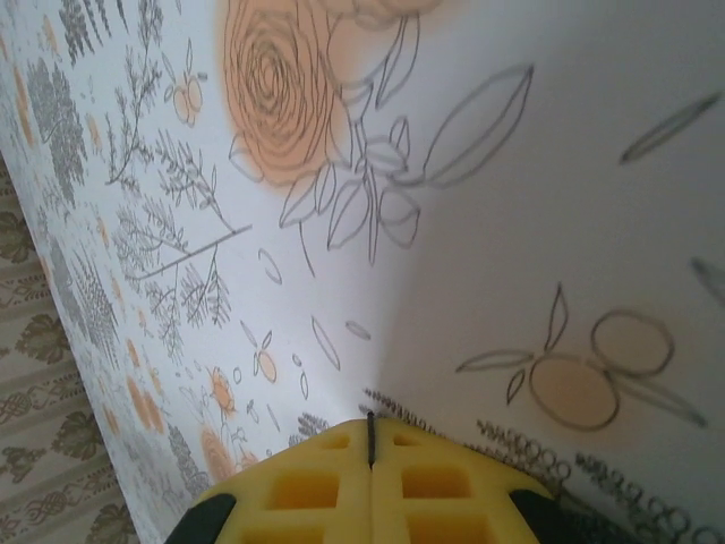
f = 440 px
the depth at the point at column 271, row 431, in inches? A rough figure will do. ~5 inches
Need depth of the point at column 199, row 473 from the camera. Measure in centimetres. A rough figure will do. ~23 centimetres
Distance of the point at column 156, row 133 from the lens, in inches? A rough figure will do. ~6 inches
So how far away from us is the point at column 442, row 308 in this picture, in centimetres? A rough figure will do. ~7 centimetres
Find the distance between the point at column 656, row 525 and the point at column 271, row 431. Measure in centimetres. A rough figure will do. ~11 centimetres
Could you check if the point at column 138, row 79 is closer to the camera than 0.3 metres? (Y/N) Y
